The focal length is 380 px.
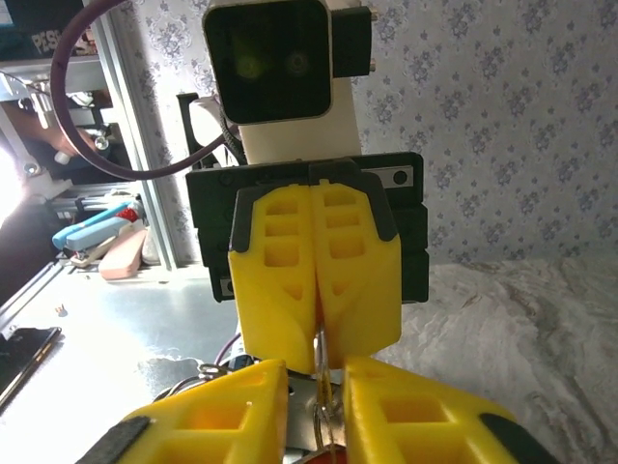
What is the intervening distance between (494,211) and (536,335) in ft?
0.90

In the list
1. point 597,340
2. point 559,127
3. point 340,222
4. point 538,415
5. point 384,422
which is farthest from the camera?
point 559,127

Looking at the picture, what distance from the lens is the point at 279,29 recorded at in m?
0.12

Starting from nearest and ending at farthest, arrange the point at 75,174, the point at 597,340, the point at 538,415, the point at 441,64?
the point at 538,415
the point at 597,340
the point at 441,64
the point at 75,174

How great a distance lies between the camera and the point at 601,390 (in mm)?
470

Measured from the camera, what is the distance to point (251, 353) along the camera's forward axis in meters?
0.11

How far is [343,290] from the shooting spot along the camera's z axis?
0.10 m

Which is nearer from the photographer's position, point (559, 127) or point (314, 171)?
point (314, 171)

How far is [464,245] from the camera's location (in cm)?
78.4

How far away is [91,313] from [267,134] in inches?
25.88

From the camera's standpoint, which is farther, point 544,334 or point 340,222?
point 544,334

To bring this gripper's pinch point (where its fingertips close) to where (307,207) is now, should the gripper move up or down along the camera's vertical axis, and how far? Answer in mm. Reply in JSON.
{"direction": "up", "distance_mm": 44}

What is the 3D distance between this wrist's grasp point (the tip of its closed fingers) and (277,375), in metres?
0.02

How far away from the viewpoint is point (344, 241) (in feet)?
0.37

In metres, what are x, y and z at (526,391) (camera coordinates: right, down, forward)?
(0.276, 0.202, 0.475)

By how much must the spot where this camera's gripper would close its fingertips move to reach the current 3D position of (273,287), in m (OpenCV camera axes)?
(-0.011, -0.021, 0.005)

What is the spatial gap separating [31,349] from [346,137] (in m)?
0.66

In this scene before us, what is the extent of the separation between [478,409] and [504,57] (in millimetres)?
701

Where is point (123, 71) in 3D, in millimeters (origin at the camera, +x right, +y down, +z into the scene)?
(-301, -260, 602)

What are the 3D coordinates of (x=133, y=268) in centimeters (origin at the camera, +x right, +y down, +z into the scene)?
(-36.0, 7.3, 76.5)

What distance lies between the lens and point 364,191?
0.426ft

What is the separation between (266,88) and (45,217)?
122.4 cm

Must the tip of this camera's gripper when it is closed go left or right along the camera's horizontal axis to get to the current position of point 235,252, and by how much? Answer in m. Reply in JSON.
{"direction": "left", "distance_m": 0.023}

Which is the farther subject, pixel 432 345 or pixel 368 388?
pixel 432 345

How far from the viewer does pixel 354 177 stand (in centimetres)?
13.8

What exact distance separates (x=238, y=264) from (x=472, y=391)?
0.48 metres

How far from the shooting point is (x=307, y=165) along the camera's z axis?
0.504ft
